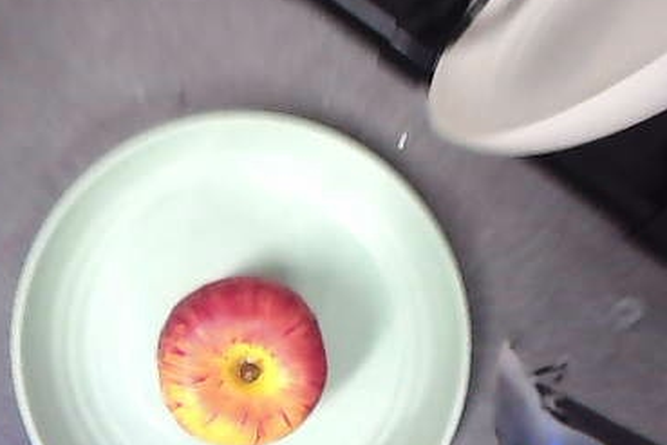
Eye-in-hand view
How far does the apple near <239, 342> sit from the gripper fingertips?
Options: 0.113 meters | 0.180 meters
0.180 meters
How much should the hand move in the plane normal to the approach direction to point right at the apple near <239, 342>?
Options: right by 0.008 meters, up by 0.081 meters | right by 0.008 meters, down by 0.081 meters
right by 0.008 meters, down by 0.081 meters
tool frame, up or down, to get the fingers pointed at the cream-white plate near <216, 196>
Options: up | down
down
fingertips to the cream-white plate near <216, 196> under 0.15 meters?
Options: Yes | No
No
